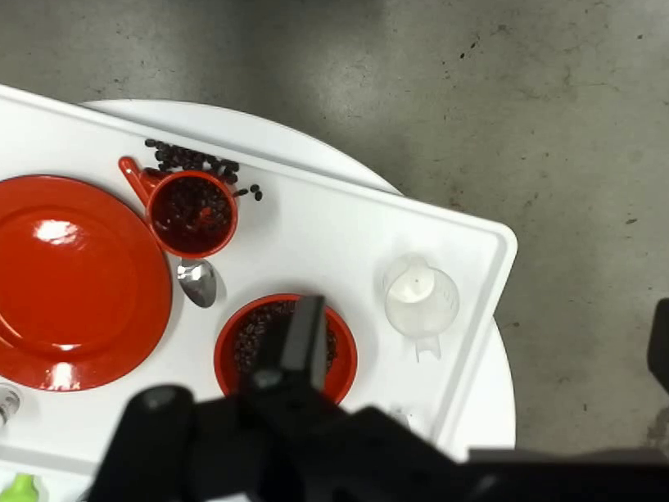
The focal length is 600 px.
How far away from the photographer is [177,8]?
4.602 ft

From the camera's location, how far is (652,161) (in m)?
1.467

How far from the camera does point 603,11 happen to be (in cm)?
138.0

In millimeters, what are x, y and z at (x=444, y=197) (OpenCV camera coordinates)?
(275, -133, 1490)

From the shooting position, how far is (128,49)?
4.729ft

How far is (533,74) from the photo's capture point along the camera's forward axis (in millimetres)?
1417

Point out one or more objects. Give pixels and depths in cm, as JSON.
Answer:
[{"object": "tray", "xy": [314, 235], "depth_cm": 70.4}]

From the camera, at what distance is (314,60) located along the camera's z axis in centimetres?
141.6

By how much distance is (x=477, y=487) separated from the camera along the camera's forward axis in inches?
3.18

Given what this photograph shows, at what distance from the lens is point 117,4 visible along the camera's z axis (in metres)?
1.412

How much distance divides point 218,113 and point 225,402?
59.3 cm

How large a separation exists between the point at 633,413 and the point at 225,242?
1.465 meters

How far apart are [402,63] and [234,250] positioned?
0.876 m

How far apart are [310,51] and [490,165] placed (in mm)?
515

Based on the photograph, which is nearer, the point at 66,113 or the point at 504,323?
the point at 66,113

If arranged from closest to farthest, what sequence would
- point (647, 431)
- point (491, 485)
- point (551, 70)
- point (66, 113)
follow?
point (491, 485) → point (66, 113) → point (551, 70) → point (647, 431)

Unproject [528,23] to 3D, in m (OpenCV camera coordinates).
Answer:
(0.455, -0.534, 1.385)

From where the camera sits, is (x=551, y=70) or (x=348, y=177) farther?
(x=551, y=70)
